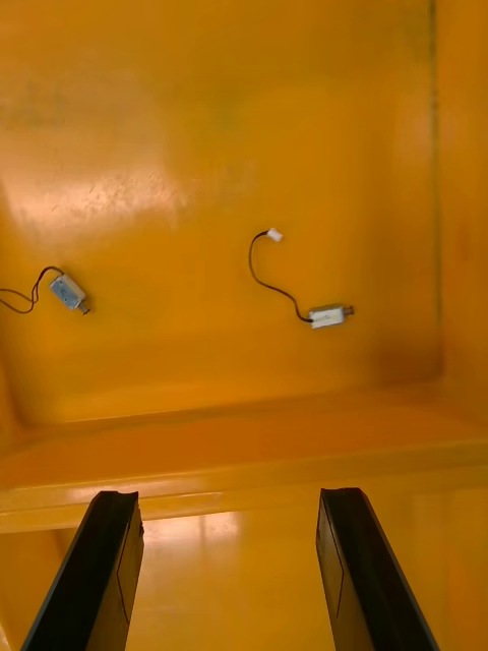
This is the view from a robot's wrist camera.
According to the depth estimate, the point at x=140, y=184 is 24.7cm from the camera.
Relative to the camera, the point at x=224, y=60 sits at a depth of 22.9cm.
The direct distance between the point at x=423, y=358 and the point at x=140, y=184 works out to 21.6cm.
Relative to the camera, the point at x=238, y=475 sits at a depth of 22.1cm.
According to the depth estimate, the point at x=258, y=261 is 25.6cm from the camera.
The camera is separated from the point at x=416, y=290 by 25.6cm.
